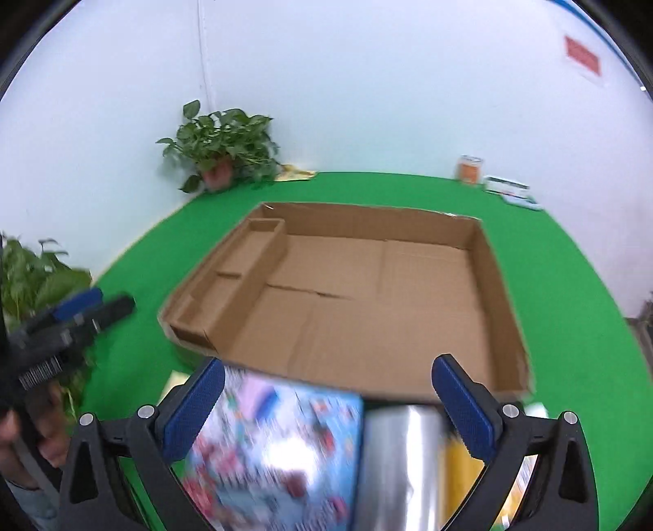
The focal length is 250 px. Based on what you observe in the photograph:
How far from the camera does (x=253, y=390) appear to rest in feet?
0.74

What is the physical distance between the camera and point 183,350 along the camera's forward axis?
0.30m

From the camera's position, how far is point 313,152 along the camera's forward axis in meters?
0.91

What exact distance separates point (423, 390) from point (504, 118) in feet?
3.13

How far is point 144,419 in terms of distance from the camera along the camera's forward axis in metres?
0.06

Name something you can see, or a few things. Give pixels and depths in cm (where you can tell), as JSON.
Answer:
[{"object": "plain brown cardboard tray", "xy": [367, 286], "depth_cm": 40.8}, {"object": "box", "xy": [278, 449]}, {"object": "bright green worktop", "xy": [571, 327]}]

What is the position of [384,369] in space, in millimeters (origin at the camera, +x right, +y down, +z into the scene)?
(73, 113, 299)

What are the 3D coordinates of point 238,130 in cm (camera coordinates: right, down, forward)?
(-32.5, -55.1, 76.7)

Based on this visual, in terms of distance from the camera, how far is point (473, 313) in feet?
1.14

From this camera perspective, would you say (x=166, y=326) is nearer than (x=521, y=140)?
Yes

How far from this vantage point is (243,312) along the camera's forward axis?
0.38 meters

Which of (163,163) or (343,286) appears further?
(163,163)

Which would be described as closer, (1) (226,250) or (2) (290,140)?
(1) (226,250)

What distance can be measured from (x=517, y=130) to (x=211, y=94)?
1.26 m

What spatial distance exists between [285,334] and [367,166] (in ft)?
2.56

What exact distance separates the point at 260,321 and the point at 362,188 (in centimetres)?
58.5

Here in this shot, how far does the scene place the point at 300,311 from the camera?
384 millimetres

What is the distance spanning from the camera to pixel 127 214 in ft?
2.13
